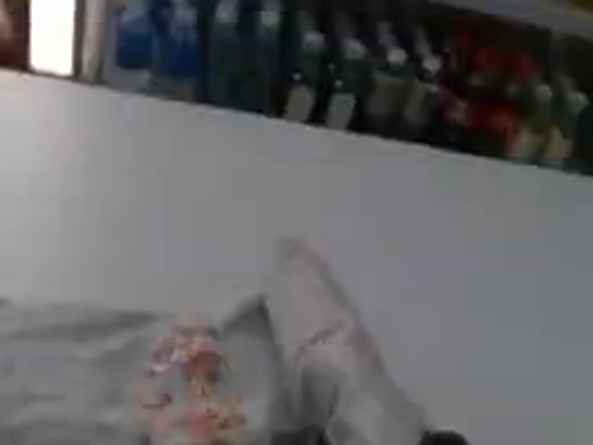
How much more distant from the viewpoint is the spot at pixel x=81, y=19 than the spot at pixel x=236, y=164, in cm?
65.3cm more distance.

